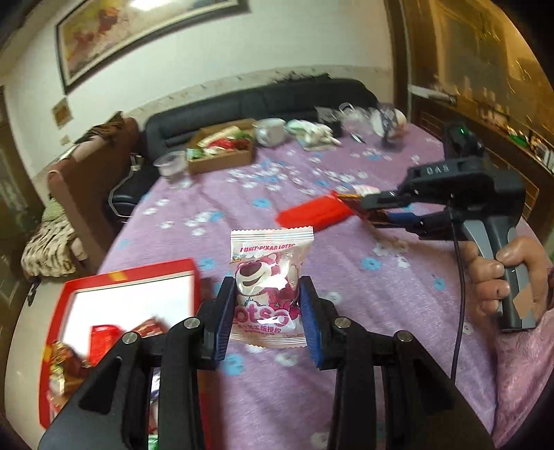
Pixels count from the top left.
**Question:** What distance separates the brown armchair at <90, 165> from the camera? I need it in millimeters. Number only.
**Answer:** 944

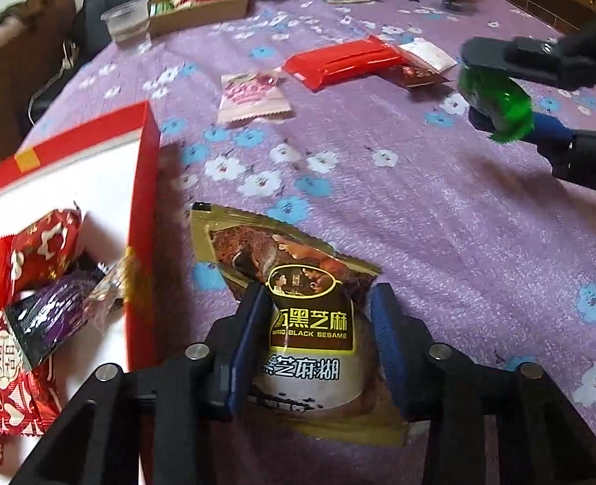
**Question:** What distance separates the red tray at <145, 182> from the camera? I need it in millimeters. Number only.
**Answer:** 153

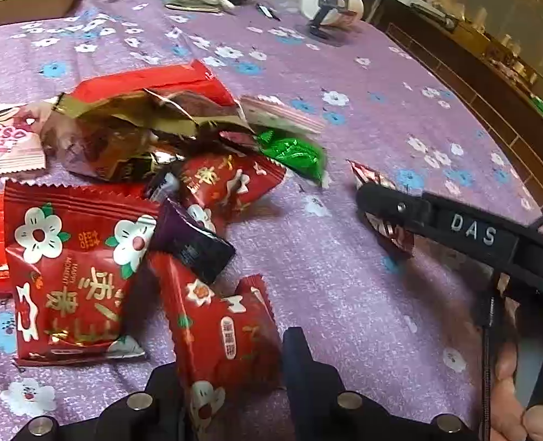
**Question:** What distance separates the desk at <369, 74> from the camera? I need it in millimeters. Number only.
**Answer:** 419

